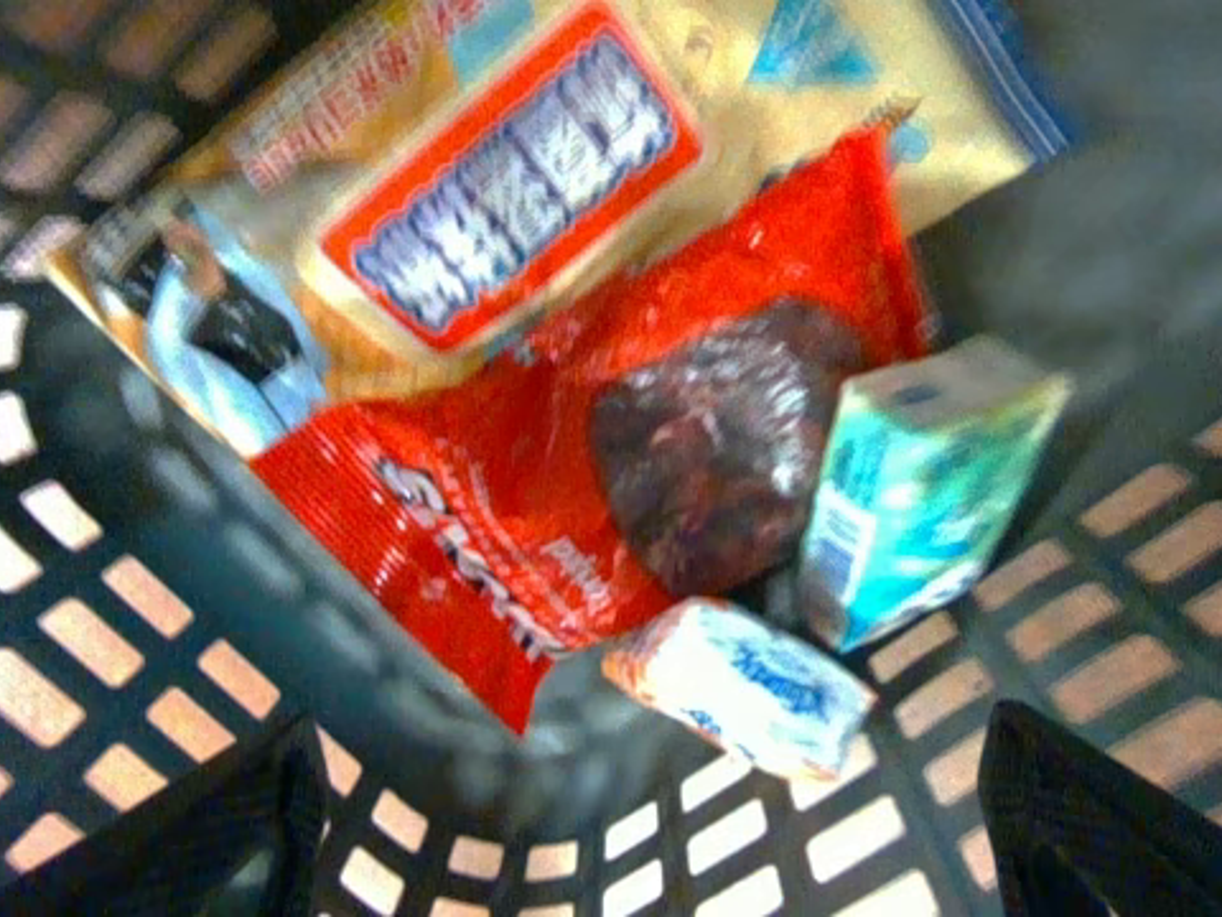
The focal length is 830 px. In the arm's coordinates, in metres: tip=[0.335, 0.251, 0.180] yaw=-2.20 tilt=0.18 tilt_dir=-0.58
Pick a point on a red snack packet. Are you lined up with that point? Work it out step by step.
Red snack packet: pixel (467, 492)
Going straight down, the gripper lands at: (660, 472)
Gap right in the picture: about -0.045 m
Gap up in the picture: about -0.003 m
Picture right, in the arm's axes = (cos(yaw), sin(yaw)) = (cos(-2.20), sin(-2.20)) = (-0.589, -0.808)
Picture up, in the arm's axes = (-sin(yaw), cos(yaw)) = (0.808, -0.589)
Move = gap right * picture right + gap up * picture up = -0.045 * (-0.589, -0.808) + (-0.003) * (0.808, -0.589) = (0.024, 0.038) m
New position = tip + move = (0.335, 0.251) + (0.024, 0.038) = (0.359, 0.289) m
Length of the move = sqrt(0.024^2 + 0.038^2) = 0.045 m
Lined up (within 0.02 m)? 0.045 >= 0.02, so no
